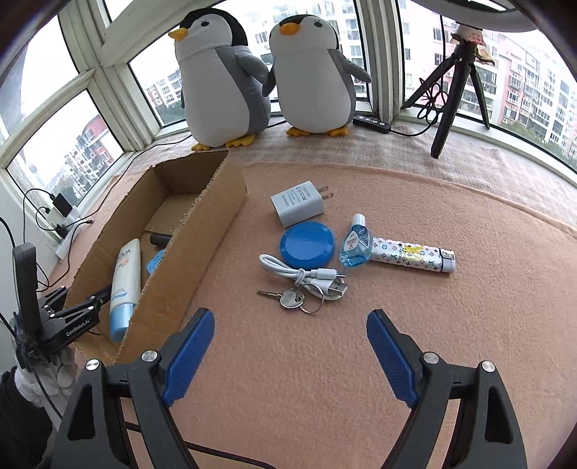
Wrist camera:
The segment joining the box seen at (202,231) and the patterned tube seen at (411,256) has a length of 18.8 cm.
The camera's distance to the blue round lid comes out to 19.5 cm.
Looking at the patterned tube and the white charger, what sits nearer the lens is the patterned tube.
